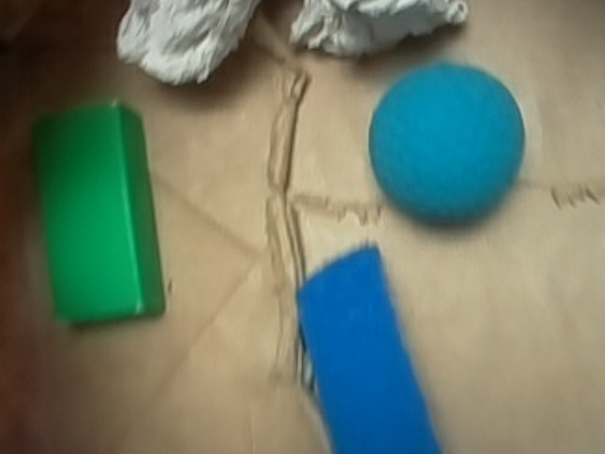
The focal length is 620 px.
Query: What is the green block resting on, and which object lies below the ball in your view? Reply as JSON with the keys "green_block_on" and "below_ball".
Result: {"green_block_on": "creased brown surface", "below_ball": "blue block-like piece"}
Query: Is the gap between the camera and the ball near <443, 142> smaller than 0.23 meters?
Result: yes
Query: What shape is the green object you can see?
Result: It is a rectangular block with slightly rounded edges.
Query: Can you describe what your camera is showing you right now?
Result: I'm looking down at a creased brown surface that looks like cardboard or paper, with several objects spread over it. There is a green block on the left, a teal-blue ball on the right, and a blue block-like piece running off the bottom edge. Two crumpled white lumps are partly visible along the top.
